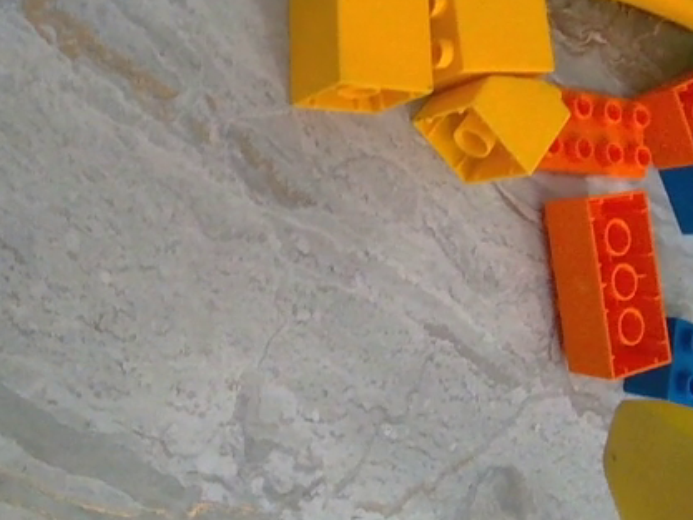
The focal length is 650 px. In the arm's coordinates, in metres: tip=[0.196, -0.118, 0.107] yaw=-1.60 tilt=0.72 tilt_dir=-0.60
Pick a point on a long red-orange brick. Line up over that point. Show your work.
Long red-orange brick: pixel (607, 283)
Where the gripper would land: (130, 365)
Error right in the picture ≈ 0.164 m
Error up in the picture ≈ 0.023 m
Picture right, in the arm's axes = (cos(yaw), sin(yaw)) = (cos(-1.60), sin(-1.60)) = (-0.029, -1.000)
Picture up, in the arm's axes = (-sin(yaw), cos(yaw)) = (1.000, -0.029)
Move = error right × picture right + error up × picture up = 0.164 × (-0.029, -1.000) + 0.023 × (1.000, -0.029) = (0.018, -0.165) m
New position = tip + move = (0.196, -0.118) + (0.018, -0.165) = (0.214, -0.283) m
Distance to move = √(0.018² + (-0.165)²) = 0.166 m
Lined up before moving (within 0.02 m)? 0.166 ≥ 0.02, so no
